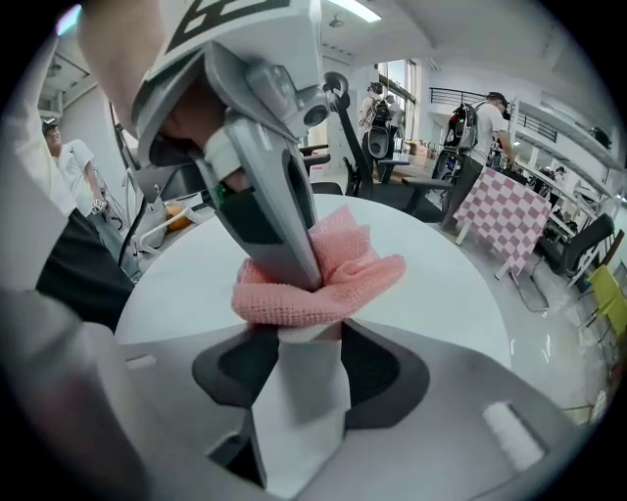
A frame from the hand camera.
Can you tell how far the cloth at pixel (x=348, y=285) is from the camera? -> 102 millimetres.
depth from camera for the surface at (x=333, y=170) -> 2883 millimetres.
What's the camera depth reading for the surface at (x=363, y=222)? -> 231 millimetres.
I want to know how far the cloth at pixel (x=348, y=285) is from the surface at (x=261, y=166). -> 91 millimetres.
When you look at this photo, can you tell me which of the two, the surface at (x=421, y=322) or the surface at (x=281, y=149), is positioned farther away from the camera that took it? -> The surface at (x=421, y=322).
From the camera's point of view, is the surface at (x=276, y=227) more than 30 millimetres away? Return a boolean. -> True
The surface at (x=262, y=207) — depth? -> 69 millimetres.
